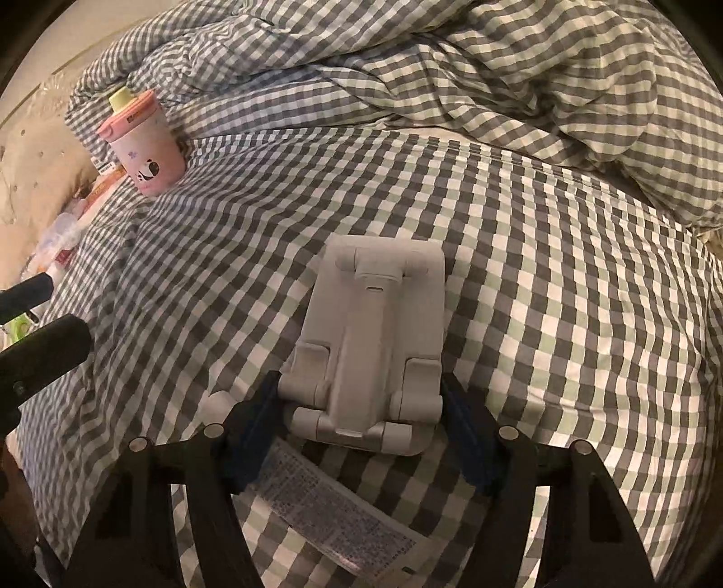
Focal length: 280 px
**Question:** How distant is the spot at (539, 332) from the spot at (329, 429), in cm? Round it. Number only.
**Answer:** 11

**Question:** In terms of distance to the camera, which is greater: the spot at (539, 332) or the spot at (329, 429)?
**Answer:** spot at (539, 332)

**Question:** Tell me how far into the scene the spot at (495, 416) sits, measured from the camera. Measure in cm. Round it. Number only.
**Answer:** 10

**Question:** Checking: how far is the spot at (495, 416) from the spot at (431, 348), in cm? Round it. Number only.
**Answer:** 4

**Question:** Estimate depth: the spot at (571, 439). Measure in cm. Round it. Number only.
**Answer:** 9

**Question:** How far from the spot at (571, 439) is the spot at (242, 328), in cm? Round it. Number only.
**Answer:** 18

